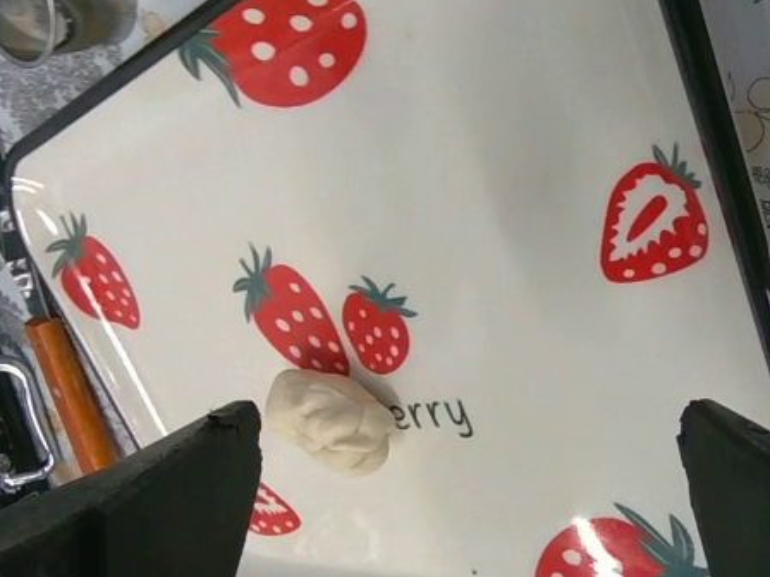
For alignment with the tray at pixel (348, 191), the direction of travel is left.
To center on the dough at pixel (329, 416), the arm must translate left.
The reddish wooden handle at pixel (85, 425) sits 378 millimeters from the gripper's fingertips.
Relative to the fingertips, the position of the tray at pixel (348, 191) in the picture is higher.
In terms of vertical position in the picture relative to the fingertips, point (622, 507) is further down.
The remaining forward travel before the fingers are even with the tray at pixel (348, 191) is 119 millimeters.
